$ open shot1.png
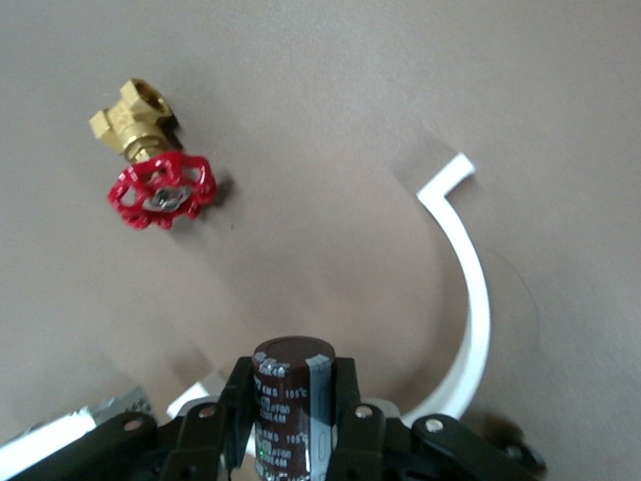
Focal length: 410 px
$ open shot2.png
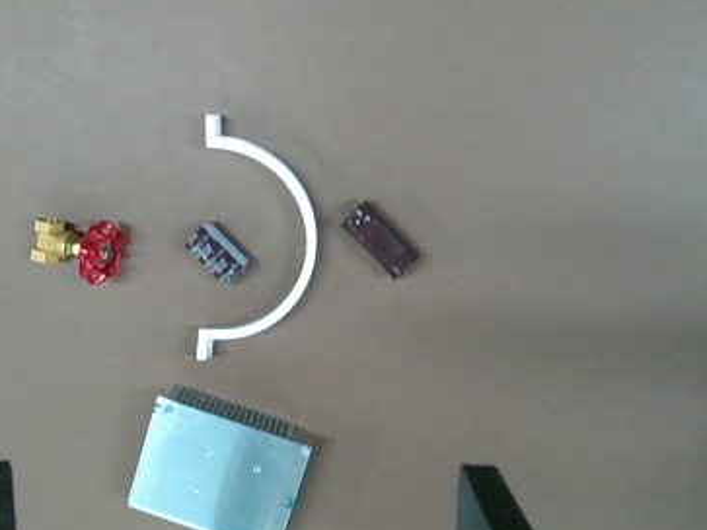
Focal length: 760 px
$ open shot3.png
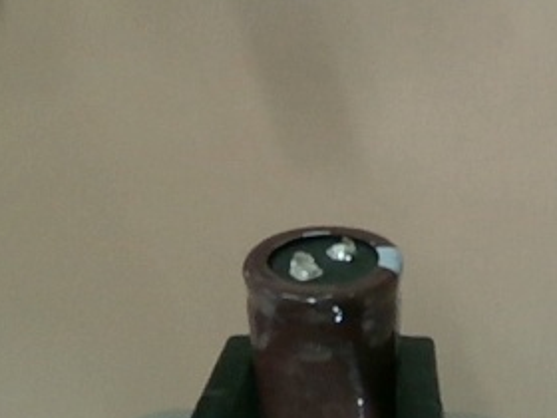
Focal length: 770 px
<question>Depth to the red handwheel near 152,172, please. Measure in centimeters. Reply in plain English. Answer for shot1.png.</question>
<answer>Maybe 18.5 centimeters.</answer>
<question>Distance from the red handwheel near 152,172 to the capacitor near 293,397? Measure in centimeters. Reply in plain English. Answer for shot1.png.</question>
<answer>Roughly 11.9 centimeters.</answer>
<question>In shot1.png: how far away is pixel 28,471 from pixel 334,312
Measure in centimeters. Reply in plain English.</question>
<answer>14.3 centimeters</answer>
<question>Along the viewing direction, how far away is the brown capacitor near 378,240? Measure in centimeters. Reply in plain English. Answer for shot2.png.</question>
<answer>The camera is 59.7 centimeters from the brown capacitor near 378,240.</answer>
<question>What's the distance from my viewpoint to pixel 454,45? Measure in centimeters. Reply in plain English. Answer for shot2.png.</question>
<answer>I'd say 59.3 centimeters.</answer>
